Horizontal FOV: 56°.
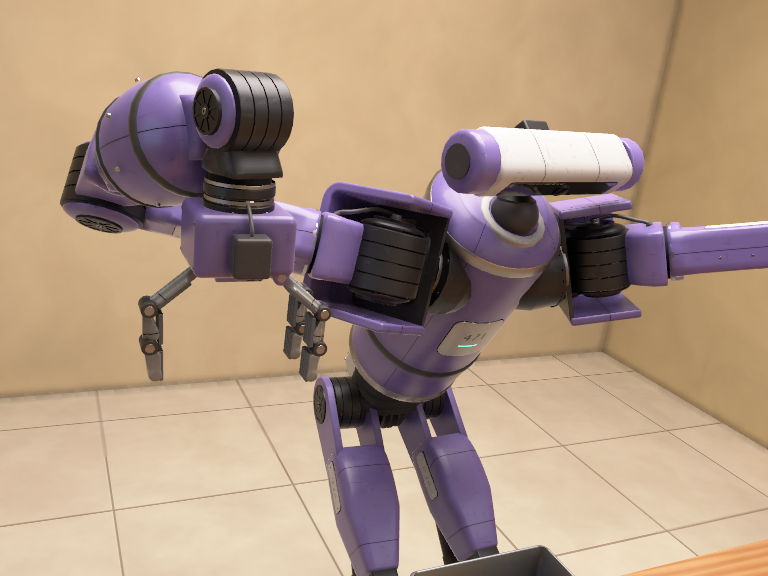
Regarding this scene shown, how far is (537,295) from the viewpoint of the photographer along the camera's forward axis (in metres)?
1.097

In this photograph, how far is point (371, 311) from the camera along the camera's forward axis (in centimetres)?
105.3

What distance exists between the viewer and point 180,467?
237.6 centimetres

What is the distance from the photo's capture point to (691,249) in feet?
3.483

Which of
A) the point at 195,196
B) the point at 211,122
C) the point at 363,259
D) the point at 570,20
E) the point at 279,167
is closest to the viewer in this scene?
the point at 211,122

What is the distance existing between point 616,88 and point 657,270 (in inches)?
100.43

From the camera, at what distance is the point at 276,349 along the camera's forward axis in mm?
3074

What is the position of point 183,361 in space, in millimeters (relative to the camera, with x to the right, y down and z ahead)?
(-812, 298, 2919)

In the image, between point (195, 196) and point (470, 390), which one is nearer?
point (195, 196)

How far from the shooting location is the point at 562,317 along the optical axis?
368.2 cm

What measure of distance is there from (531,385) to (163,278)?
1.705 meters

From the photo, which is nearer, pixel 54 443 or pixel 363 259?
pixel 363 259

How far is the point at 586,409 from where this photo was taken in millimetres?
3161

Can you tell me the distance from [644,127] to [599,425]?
148.4 centimetres

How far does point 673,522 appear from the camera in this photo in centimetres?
240.0

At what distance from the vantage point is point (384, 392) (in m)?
1.291

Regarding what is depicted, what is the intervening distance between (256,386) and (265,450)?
1.671 ft

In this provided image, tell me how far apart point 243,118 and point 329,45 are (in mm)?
2304

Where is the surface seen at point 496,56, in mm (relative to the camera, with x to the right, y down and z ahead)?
(477, -981, 3056)

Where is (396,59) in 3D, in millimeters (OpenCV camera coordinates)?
(50, -913, 2879)

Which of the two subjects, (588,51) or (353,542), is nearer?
(353,542)

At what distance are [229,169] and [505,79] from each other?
2.706m

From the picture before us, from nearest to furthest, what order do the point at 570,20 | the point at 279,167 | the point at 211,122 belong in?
the point at 211,122
the point at 279,167
the point at 570,20
